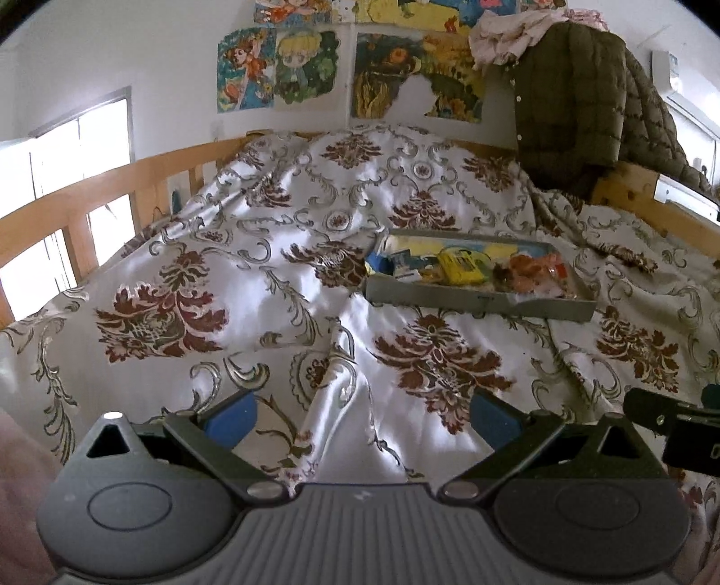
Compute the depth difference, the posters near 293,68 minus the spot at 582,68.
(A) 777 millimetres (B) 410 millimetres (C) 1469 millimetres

B

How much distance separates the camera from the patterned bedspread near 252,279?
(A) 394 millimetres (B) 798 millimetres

A

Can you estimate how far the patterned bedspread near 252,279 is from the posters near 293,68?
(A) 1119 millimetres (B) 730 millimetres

A

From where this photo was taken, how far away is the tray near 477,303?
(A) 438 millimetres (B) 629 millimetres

A

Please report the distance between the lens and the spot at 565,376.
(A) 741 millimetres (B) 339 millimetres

B

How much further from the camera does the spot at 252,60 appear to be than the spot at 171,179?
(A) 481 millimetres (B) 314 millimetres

B

